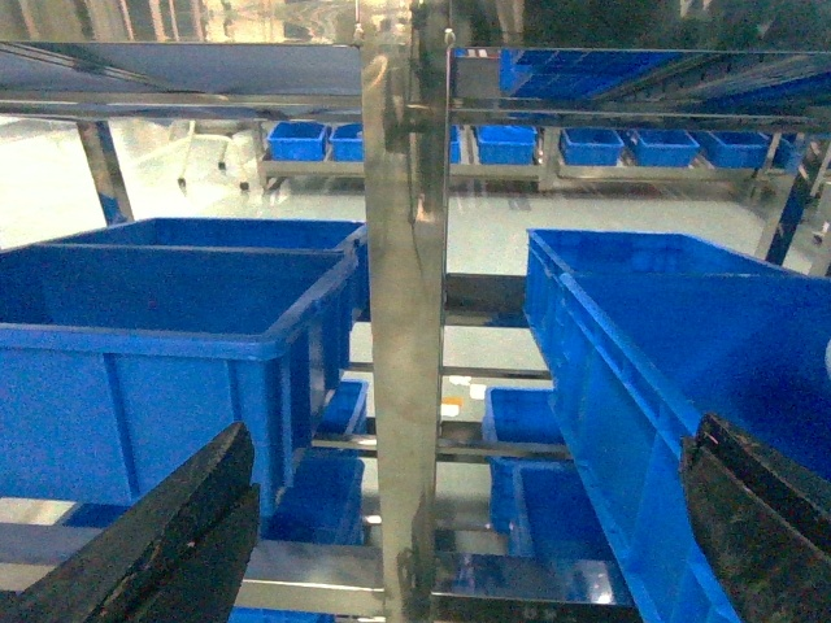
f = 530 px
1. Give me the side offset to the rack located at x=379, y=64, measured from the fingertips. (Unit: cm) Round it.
3 centimetres left.
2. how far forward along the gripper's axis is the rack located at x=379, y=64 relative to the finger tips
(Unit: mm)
167 millimetres.
